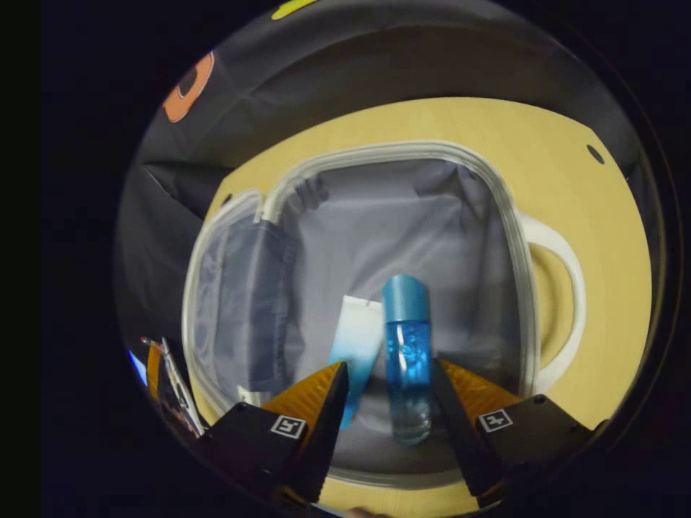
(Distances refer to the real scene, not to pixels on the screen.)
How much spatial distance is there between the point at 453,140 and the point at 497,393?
36.6cm

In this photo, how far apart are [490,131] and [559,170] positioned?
0.433 ft

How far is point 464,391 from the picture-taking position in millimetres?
86

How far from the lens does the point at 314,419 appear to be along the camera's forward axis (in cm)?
7.7

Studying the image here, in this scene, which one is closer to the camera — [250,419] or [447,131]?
[250,419]

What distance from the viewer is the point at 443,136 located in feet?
0.99

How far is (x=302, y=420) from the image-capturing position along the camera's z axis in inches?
2.76

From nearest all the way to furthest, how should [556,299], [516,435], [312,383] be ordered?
1. [516,435]
2. [312,383]
3. [556,299]

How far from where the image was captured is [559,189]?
0.682ft

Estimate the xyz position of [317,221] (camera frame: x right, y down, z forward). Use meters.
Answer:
(-0.034, -0.050, 0.276)

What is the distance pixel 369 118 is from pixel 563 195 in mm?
364

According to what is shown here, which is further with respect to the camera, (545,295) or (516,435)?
(545,295)

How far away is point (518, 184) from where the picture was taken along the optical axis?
0.23 meters

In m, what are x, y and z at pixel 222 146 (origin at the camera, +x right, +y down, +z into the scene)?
(-0.305, -0.309, 0.449)

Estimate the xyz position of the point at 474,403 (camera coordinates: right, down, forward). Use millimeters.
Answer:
(54, 72, 73)

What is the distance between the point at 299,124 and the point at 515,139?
0.44 meters

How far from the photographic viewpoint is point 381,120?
36.4 centimetres

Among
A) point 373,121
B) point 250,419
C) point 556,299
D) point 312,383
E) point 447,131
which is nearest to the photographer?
point 250,419

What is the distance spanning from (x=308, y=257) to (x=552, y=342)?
0.953 feet

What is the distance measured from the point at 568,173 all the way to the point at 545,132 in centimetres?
11.6

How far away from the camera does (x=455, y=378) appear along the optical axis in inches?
4.07

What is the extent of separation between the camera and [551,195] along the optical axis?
0.21 meters
